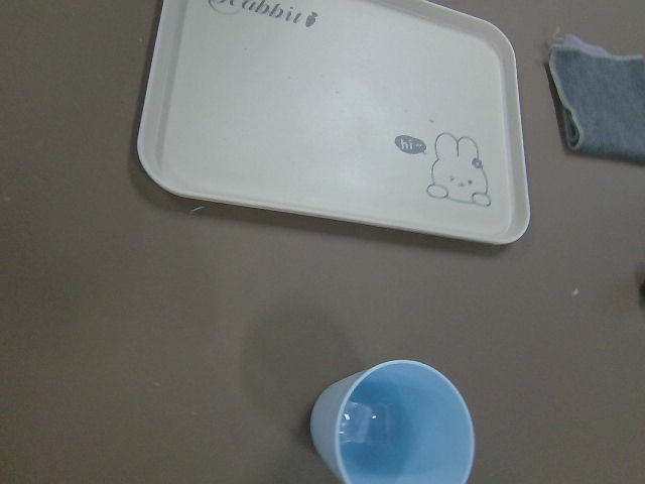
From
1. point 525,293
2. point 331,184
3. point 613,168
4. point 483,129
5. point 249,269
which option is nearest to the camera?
point 249,269

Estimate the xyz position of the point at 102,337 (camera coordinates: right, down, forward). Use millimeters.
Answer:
(-132, 55, 280)

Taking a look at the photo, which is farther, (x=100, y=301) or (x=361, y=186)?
(x=361, y=186)

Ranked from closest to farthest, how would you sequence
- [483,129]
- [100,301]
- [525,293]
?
[100,301] < [525,293] < [483,129]

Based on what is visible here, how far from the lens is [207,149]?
13.03 inches

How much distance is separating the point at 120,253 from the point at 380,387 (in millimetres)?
186

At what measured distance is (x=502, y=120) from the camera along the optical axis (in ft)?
1.39

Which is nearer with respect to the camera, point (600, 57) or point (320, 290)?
point (320, 290)

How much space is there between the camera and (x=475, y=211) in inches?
15.24

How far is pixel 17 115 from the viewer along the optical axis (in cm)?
29.9

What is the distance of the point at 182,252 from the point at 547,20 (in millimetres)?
437

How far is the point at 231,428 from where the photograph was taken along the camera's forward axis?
288 millimetres

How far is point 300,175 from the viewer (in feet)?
1.14

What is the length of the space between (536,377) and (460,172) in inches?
6.84

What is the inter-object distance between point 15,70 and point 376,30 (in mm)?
277

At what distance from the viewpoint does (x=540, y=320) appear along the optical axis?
1.245ft

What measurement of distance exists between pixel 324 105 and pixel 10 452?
0.998ft

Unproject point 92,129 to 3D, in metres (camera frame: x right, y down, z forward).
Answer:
(-0.153, -0.076, 0.311)

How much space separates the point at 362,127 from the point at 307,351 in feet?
0.59

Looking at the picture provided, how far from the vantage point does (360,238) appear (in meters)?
0.35

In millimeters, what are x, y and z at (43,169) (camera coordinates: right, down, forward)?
(-176, -47, 295)

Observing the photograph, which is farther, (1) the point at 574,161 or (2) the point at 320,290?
(1) the point at 574,161

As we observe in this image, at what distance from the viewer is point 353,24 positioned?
15.76 inches
